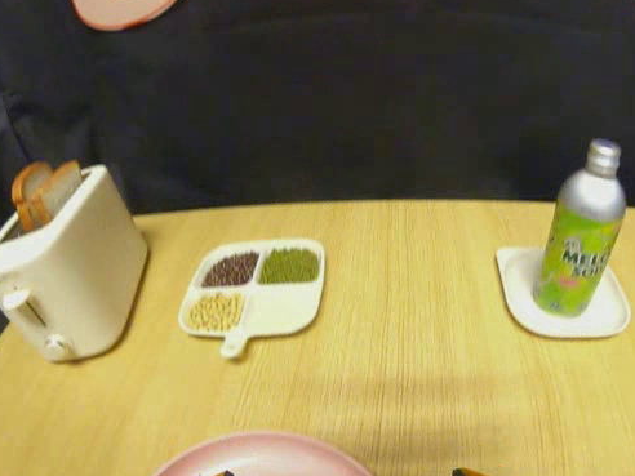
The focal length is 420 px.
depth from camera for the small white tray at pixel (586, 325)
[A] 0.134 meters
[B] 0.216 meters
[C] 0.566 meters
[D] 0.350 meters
[D] 0.350 meters

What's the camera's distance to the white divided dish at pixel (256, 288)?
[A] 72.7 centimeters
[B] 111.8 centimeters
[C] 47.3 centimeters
[C] 47.3 centimeters

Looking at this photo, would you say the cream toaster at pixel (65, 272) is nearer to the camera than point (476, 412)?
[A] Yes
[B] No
[B] No

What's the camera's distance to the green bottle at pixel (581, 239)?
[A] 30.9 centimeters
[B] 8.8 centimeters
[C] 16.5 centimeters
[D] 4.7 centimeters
[A] 30.9 centimeters

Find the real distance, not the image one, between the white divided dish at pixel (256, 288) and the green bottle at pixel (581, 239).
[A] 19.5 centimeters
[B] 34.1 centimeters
[B] 34.1 centimeters

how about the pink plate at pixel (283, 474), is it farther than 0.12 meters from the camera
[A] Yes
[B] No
[A] Yes

